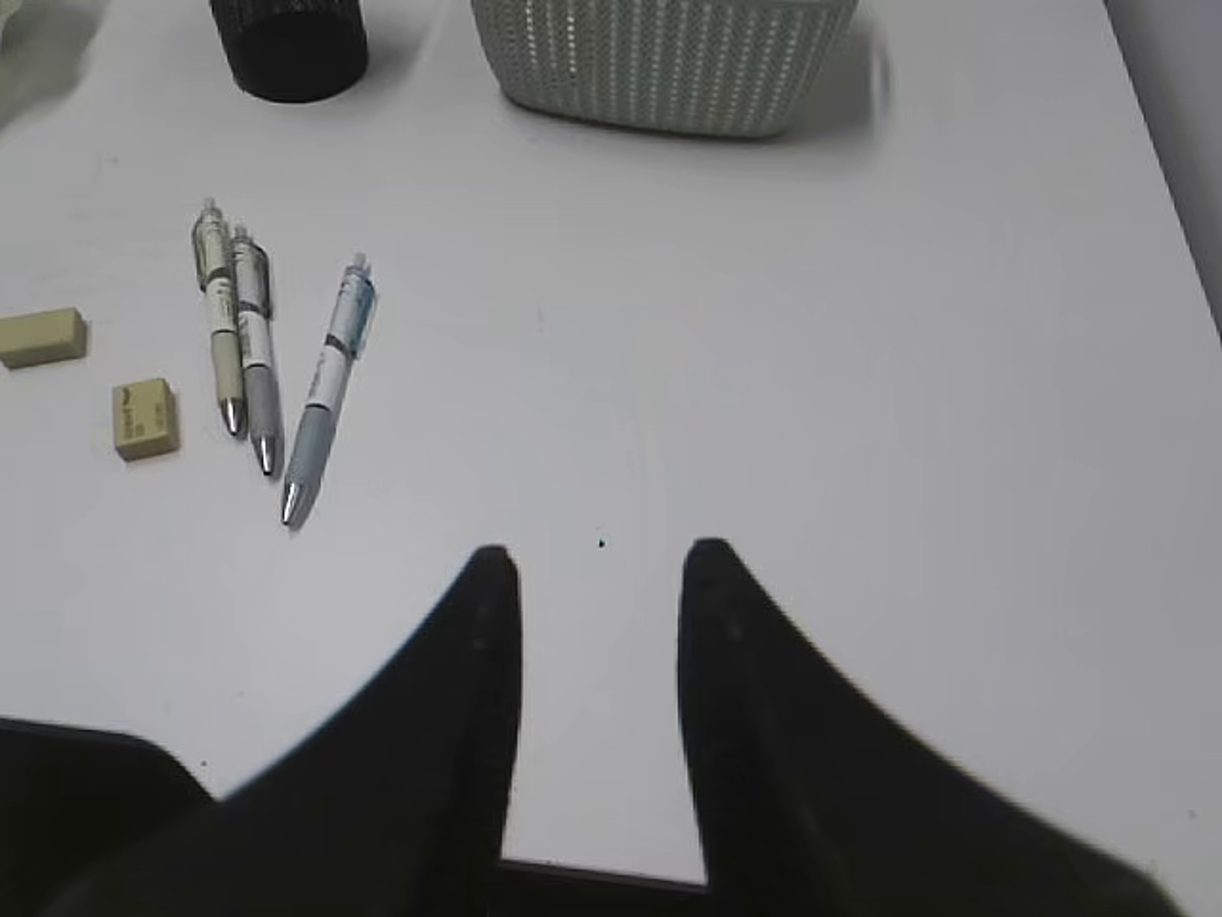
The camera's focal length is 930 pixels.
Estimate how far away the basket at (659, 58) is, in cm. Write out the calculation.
True size ≈ 16.8 cm
Opposite edges: (491, 70), (820, 70)
Size in pixels = 820 − 491 = 329 px
Distance = focal length × true size / size in pixels = 930 × 16.8 / 329 = 47.5 cm
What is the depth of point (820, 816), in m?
0.065
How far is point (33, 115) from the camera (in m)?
0.488
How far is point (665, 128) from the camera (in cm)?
49.6
